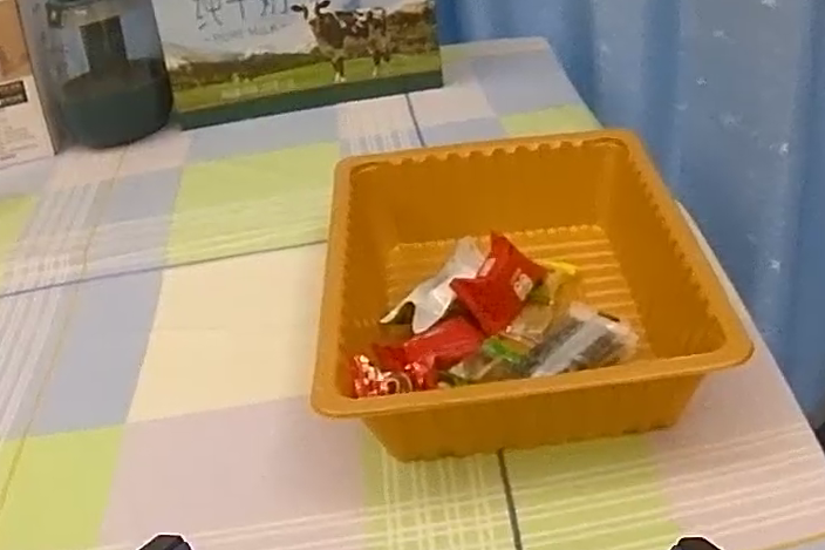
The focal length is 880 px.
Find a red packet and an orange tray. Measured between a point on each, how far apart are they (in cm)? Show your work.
Red packet: pixel (506, 277), depth: about 53.2 cm
Orange tray: pixel (585, 198), depth: about 62.5 cm
Difference in the image plane: about 9.2 cm
Depth difference = 62.5 - 53.2 = 9.3 cm
Total distance = sqrt(difference in the image plane^2 + depth difference^2) = sqrt(9.2^2 + 9.3^2) = 13.1 cm
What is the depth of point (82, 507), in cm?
46.3
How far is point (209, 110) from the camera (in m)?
0.853
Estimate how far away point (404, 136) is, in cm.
78.9
